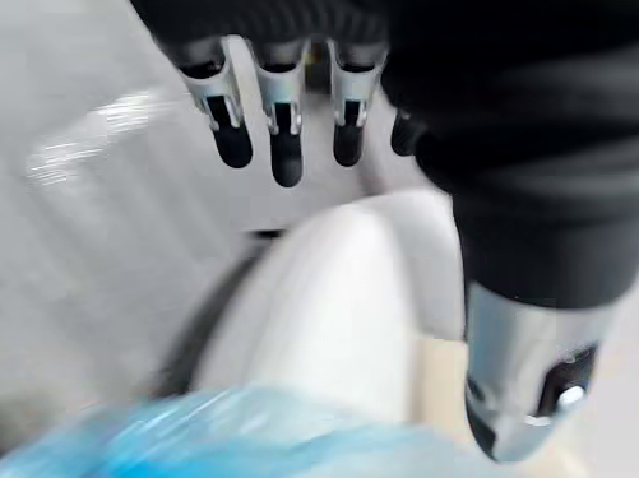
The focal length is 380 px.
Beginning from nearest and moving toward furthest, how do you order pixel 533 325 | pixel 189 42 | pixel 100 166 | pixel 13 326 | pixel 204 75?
1. pixel 533 325
2. pixel 189 42
3. pixel 204 75
4. pixel 13 326
5. pixel 100 166

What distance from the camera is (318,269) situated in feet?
2.23

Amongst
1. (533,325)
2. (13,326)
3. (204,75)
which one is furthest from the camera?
(13,326)

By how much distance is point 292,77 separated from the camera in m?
0.14

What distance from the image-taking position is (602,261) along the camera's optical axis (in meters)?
0.05

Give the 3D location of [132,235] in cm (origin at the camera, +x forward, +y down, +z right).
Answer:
(74.5, -0.7, -36.2)

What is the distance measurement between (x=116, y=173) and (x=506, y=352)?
0.81m

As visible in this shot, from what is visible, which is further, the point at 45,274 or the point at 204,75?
the point at 45,274

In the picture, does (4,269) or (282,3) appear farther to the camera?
(4,269)

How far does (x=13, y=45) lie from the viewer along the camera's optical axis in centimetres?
61.8

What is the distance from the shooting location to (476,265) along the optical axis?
0.200 ft

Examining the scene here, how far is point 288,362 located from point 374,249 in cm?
36.4

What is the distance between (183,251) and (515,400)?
2.782 ft

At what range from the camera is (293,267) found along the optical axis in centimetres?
70.5

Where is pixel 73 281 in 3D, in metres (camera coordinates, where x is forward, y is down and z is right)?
(0.637, 0.070, -0.407)

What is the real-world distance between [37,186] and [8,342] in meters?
0.24

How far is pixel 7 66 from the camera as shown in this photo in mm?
605

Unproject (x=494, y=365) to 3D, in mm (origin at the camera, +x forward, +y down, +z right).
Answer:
(67, 22, 31)

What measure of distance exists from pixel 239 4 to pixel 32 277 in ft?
2.21

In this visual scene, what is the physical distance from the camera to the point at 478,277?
0.06 m

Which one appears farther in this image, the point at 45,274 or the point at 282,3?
the point at 45,274

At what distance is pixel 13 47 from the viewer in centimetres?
61.7

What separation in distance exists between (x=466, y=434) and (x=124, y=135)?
0.90 meters
